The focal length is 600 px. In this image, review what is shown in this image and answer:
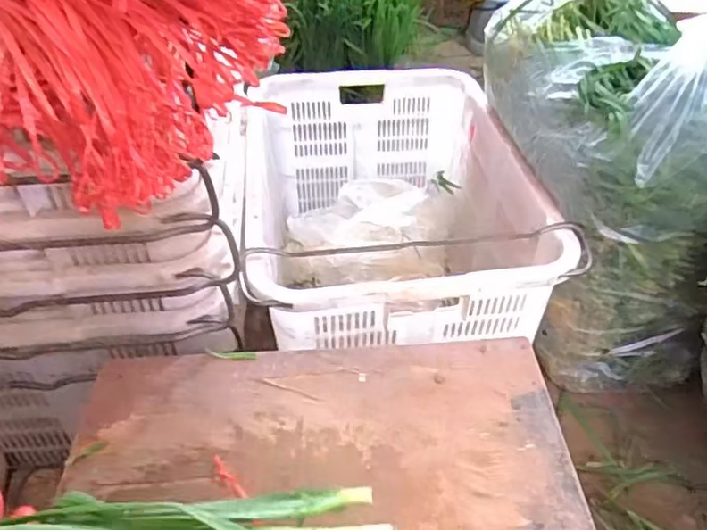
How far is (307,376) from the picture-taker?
684mm

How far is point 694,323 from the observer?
3.267 ft

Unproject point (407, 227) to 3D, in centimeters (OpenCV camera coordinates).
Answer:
(10.7, -7.5, 118.4)

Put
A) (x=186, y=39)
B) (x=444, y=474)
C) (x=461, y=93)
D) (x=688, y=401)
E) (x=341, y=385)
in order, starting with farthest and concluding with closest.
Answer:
(x=461, y=93), (x=688, y=401), (x=341, y=385), (x=444, y=474), (x=186, y=39)

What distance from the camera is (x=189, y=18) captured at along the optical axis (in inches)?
18.06

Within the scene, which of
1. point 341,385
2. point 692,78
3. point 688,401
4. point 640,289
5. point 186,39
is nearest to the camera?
point 186,39

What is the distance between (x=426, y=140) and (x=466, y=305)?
0.692 m

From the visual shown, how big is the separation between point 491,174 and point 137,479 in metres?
0.875

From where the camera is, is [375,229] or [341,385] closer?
[341,385]

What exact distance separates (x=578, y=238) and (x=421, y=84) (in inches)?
26.06

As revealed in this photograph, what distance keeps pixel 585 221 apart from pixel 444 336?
10.63 inches

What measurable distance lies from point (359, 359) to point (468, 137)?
0.774 m

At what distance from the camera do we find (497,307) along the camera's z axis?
0.875 m

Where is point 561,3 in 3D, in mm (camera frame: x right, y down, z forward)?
(372, -467, 1050)

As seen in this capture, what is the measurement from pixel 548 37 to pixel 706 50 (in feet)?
0.981

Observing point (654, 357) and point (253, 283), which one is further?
point (654, 357)

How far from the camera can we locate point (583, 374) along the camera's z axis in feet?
3.542

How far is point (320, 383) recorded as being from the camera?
678mm

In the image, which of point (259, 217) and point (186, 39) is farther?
point (259, 217)

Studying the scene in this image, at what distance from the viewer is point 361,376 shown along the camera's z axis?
682mm

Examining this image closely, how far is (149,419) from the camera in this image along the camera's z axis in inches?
25.49

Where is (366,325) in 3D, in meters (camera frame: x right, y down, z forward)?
(0.019, 0.086, 0.857)

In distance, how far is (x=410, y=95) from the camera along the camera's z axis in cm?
139.6
